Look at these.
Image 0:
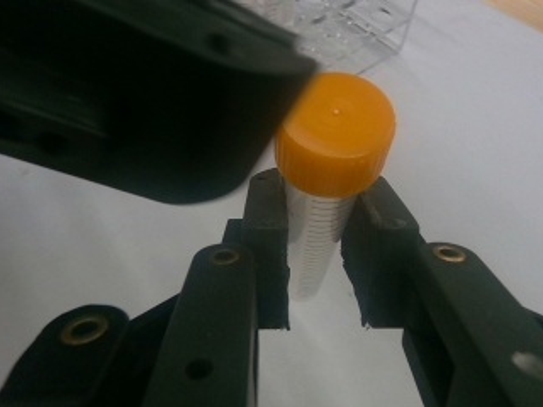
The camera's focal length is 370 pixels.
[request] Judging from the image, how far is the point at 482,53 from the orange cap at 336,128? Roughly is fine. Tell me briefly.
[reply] About 305 mm.
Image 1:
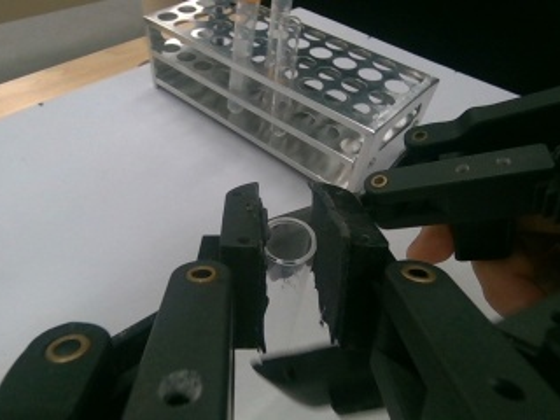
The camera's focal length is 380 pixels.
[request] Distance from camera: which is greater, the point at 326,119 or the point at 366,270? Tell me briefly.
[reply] That would be the point at 326,119.
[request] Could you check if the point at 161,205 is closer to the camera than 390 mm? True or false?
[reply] True
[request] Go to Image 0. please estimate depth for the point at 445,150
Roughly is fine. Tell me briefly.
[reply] About 240 mm from the camera.
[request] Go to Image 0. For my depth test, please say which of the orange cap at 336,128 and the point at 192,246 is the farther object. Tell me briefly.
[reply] Probably the point at 192,246.
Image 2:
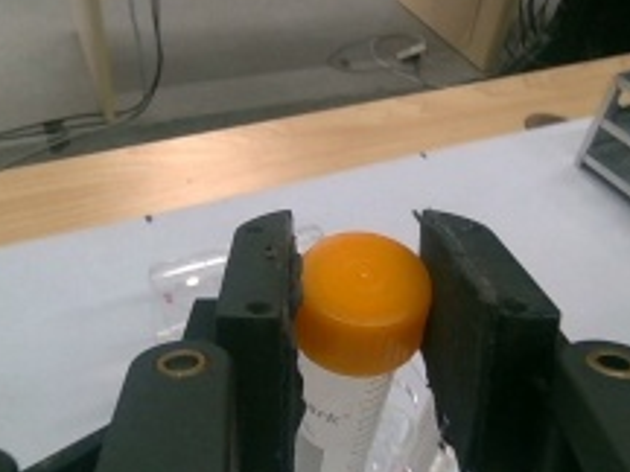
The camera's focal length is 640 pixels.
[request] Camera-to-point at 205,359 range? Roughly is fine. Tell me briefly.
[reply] Approximately 72 mm.
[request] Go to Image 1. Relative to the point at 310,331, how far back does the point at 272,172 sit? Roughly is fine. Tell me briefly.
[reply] It's 92 mm deeper.
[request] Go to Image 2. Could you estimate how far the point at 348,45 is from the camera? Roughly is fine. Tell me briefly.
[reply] The depth is 2090 mm.
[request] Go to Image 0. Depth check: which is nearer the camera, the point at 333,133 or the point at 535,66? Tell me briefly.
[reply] The point at 333,133 is nearer.
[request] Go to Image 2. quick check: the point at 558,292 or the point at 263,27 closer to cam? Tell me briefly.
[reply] The point at 558,292 is closer to the camera.
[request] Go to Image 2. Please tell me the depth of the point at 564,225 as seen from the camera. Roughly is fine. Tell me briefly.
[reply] The camera is 417 mm from the point at 564,225.
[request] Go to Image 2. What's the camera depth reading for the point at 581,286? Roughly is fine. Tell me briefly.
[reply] Approximately 377 mm.
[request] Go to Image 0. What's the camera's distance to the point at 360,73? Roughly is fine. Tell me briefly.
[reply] Around 279 mm.
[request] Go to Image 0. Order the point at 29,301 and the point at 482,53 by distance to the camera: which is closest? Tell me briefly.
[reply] Going with the point at 29,301.
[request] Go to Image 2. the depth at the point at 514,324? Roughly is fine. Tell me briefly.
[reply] 78 mm.
